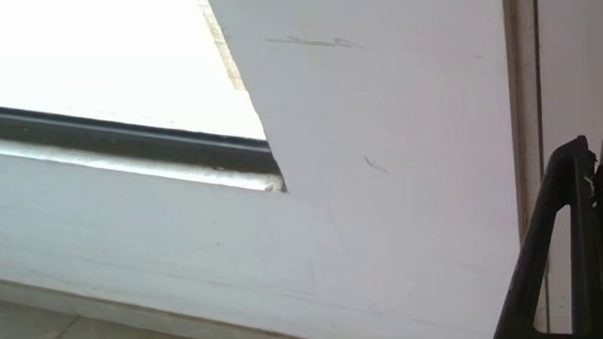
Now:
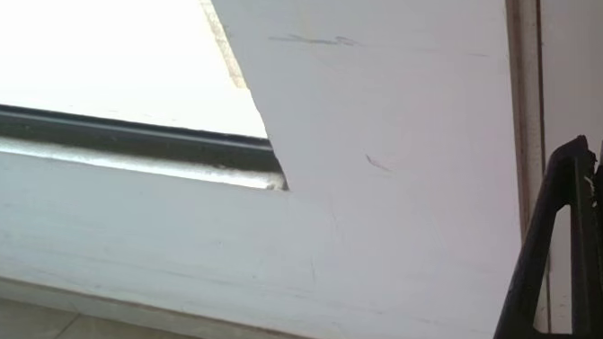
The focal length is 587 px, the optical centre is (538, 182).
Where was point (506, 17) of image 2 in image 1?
[503, 18]
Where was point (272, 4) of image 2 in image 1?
[270, 6]
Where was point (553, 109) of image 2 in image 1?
[550, 110]
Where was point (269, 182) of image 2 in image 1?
[267, 184]
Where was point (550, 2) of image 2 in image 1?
[547, 3]
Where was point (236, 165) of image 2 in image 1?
[235, 166]
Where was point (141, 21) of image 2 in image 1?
[139, 23]
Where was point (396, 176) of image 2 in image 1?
[395, 177]
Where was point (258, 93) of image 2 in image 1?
[256, 94]
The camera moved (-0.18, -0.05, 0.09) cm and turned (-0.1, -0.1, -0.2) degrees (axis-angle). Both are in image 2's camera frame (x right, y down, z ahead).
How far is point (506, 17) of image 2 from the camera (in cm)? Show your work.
Same point in image 1: (503, 18)
Lens distortion: small
With the camera's turn undone = (503, 18) rotated by (0.1, 0.1, 0.2) degrees = (505, 17)
Parallax in x = 505 - 506 = -1 px, too small to triangulate
Estimated depth ≈ 68.2 cm
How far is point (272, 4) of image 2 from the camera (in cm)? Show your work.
Same point in image 1: (270, 6)
Lens distortion: small
With the camera's turn undone = (270, 6) rotated by (0.1, 0.1, 0.2) degrees = (272, 4)
Parallax in x = 272 - 272 = 0 px, too small to triangulate
Estimated depth ≈ 73.7 cm
